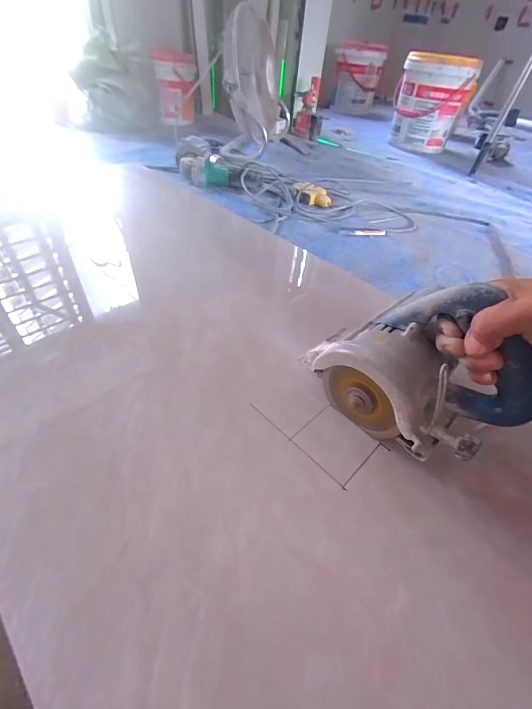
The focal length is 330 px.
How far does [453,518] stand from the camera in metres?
0.309

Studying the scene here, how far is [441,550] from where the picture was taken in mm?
290

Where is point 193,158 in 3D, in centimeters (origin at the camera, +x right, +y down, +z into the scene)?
(-21.1, -57.3, 96.2)

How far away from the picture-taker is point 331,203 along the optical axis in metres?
0.986

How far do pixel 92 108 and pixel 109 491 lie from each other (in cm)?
145.3

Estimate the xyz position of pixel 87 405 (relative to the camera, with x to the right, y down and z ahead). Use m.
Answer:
(-0.198, 0.056, 0.365)

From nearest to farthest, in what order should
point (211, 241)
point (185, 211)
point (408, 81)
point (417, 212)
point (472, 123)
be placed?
point (211, 241) → point (185, 211) → point (417, 212) → point (408, 81) → point (472, 123)

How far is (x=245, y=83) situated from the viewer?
1088mm

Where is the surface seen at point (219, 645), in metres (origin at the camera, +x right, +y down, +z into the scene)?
(-0.033, 0.206, 0.234)

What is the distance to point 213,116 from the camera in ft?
5.307

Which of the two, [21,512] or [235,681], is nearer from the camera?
[235,681]

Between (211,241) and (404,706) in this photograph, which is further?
(211,241)

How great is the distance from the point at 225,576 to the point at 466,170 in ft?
5.540

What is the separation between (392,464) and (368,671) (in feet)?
0.544

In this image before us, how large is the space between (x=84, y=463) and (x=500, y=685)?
37.2cm

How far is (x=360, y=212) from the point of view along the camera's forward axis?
0.972 metres

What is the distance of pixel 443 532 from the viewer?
11.82 inches

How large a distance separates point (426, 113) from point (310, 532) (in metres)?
1.772

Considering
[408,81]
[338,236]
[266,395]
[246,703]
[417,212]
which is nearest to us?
[246,703]

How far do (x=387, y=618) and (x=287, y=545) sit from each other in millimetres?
88

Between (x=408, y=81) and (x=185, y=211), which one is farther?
(x=408, y=81)

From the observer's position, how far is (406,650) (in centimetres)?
23.7

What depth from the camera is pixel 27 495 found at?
29.2 cm
